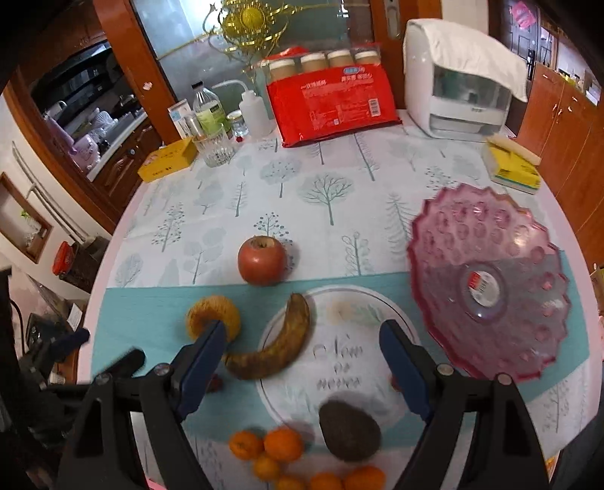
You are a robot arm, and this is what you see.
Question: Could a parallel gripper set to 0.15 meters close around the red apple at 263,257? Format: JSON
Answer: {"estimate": true}

